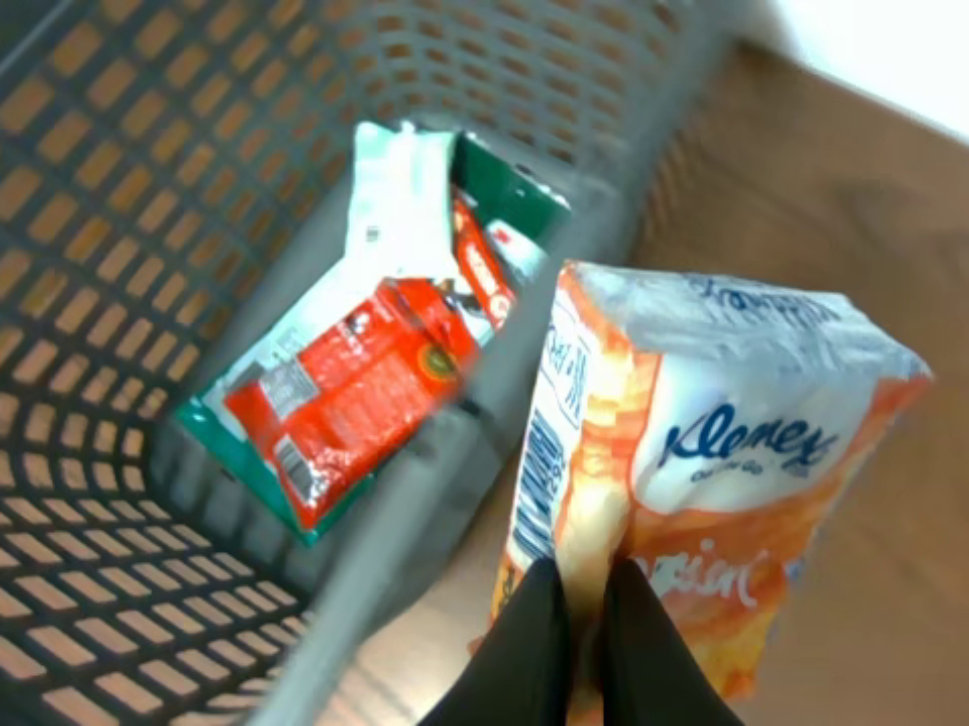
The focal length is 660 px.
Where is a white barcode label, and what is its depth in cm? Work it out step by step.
Location: (295, 466)
Opposite edges: (277, 446), (313, 495)
Size in the image = √((313 - 277)² + (495 - 446)²) = 61 px
Physical size ≈ 4.1 cm
Distance = focal length × physical size / size in the image = 660 × 4.1 / 61 = 44.4 cm
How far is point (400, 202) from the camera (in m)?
0.484
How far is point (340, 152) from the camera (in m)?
0.504
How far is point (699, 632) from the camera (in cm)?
10.4
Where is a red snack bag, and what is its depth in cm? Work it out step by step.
Location: (336, 406)
Opposite edges: (268, 462), (462, 321)
Size in the image = √((462 - 268)² + (462 - 321)²) = 240 px
Physical size ≈ 15.9 cm
Distance = focal length × physical size / size in the image = 660 × 15.9 / 240 = 43.7 cm
